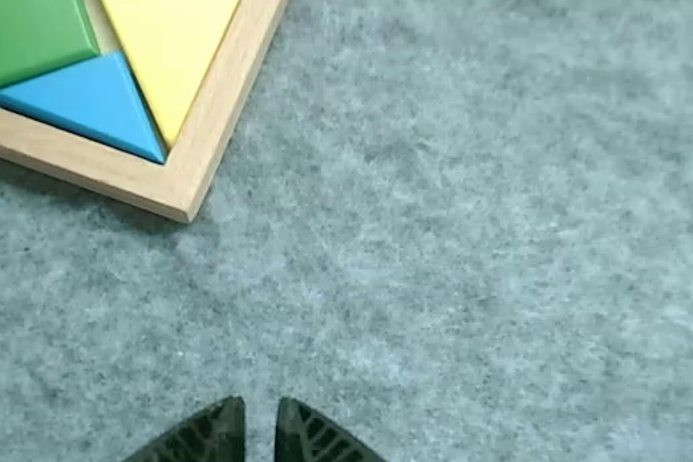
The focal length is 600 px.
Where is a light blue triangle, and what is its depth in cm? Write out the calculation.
Position in the image: (89, 98)
Edge pixels: (77, 133), (105, 55)
Size in pixels = sqrt((105 - 77)**2 + (133 - 55)**2) = 83 px
Actual size ~ 2.2 cm
Depth = focal length * actual size / size in pixels = 600 * 2.2 / 83 = 15.9 cm
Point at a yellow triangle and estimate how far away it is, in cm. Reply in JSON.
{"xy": [169, 25], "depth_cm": 15.8}
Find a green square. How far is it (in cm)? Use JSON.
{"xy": [16, 32], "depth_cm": 15.4}
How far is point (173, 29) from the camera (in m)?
0.158
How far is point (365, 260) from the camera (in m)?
0.153
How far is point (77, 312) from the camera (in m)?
0.148
